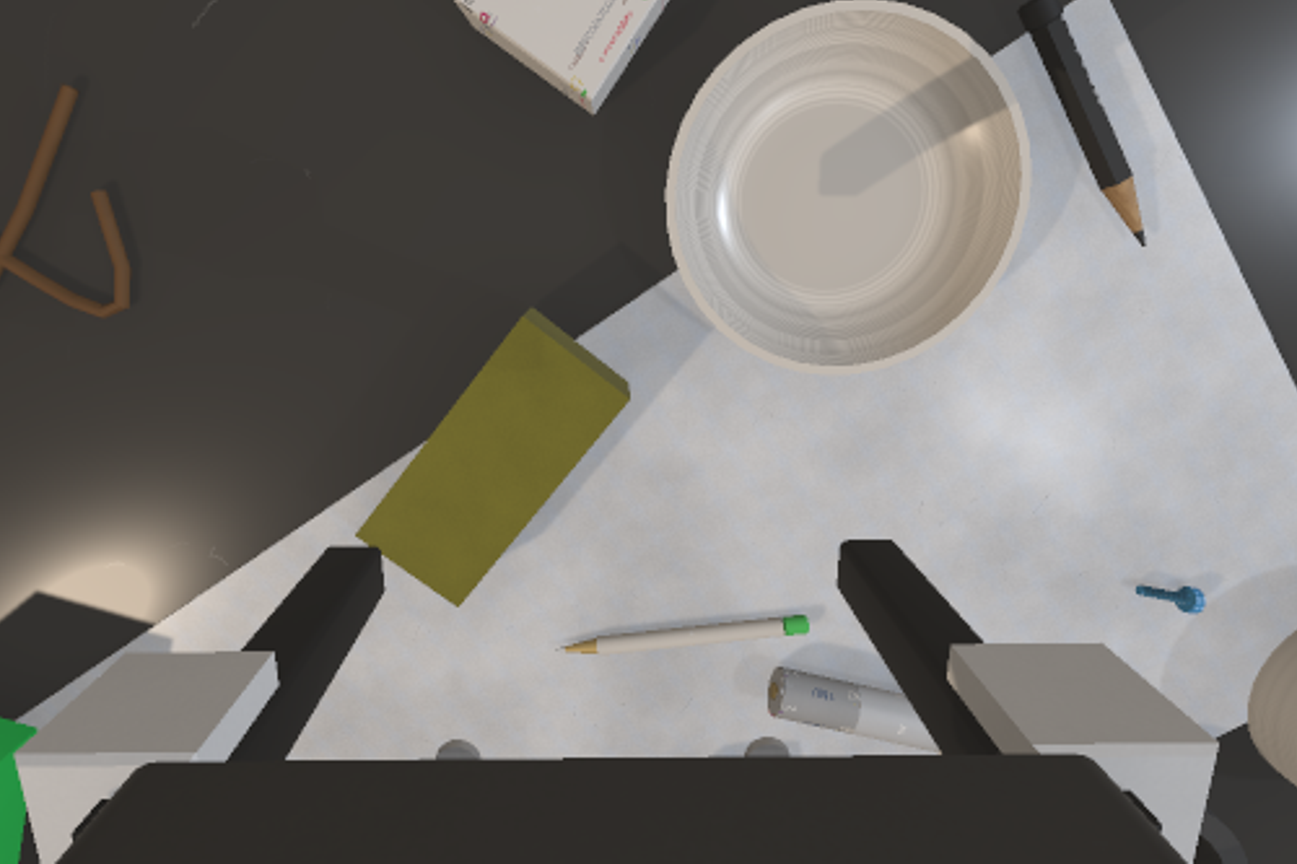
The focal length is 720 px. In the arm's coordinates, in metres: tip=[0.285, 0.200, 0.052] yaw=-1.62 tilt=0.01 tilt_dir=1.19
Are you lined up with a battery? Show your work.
Battery: at (846, 709)
Spot straight below the gripper: (612, 427)
Gap right in the picture ≈ 0.087 m
Gap up in the picture ≈ -0.105 m
Picture right, in the arm's axes = (cos(yaw), sin(yaw)) = (cos(-1.62), sin(-1.62)) = (-0.049, -0.999)
Picture up, in the arm's axes = (-sin(yaw), cos(yaw)) = (0.999, -0.049)
Move = gap right × picture right + gap up × picture up = 0.087 × (-0.049, -0.999) + (-0.105) × (0.999, -0.049) = (-0.109, -0.082) m
Target = tip + move = (0.285, 0.200) + (-0.109, -0.082) = (0.176, 0.118) m
Distance to move = √((-0.109)² + (-0.082)²) = 0.136 m
Lined up (within 0.02 m)? 0.136 ≥ 0.02, so no
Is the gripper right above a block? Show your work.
Block: at (496, 457)
Spot straight below the gripper: (612, 427)
Gap right in the picture ≈ -0.038 m
Gap up in the picture ≈ -0.003 m
Picture right, in the arm's axes = (cos(yaw), sin(yaw)) = (cos(-1.62), sin(-1.62)) = (-0.049, -0.999)
Picture up, in the arm's axes = (-sin(yaw), cos(yaw)) = (0.999, -0.049)
Move = gap right × picture right + gap up × picture up = -0.038 × (-0.049, -0.999) + (-0.003) × (0.999, -0.049) = (-0.001, 0.038) m
Target = tip + move = (0.285, 0.200) + (-0.001, 0.038) = (0.284, 0.238) m
Distance to move = √((-0.001)² + 0.038²) = 0.038 m
Lined up (within 0.02 m)? 0.038 ≥ 0.02, so no
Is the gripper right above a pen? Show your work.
Pen: at (691, 636)
Spot straight below the gripper: (612, 427)
Gap right in the picture ≈ 0.030 m
Gap up in the picture ≈ -0.082 m
Picture right, in the arm's axes = (cos(yaw), sin(yaw)) = (cos(-1.62), sin(-1.62)) = (-0.049, -0.999)
Picture up, in the arm's axes = (-sin(yaw), cos(yaw)) = (0.999, -0.049)
Move = gap right × picture right + gap up × picture up = 0.030 × (-0.049, -0.999) + (-0.082) × (0.999, -0.049) = (-0.083, -0.026) m
Target = tip + move = (0.285, 0.200) + (-0.083, -0.026) = (0.202, 0.174) m
Distance to move = √((-0.083)² + (-0.026)²) = 0.087 m
Lined up (within 0.02 m)? 0.087 ≥ 0.02, so no
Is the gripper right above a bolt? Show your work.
Bolt: at (1181, 598)
Spot straight below the gripper: (612, 427)
Gap right in the picture ≈ 0.210 m
Gap up in the picture ≈ -0.066 m
Picture right, in the arm's axes = (cos(yaw), sin(yaw)) = (cos(-1.62), sin(-1.62)) = (-0.049, -0.999)
Picture up, in the arm's axes = (-sin(yaw), cos(yaw)) = (0.999, -0.049)
Move = gap right × picture right + gap up × picture up = 0.210 × (-0.049, -0.999) + (-0.066) × (0.999, -0.049) = (-0.076, -0.207) m
Target = tip + move = (0.285, 0.200) + (-0.076, -0.207) = (0.209, -0.007) m
Distance to move = √((-0.076)² + (-0.207)²) = 0.221 m
Lined up (within 0.02 m)? 0.221 ≥ 0.02, so no
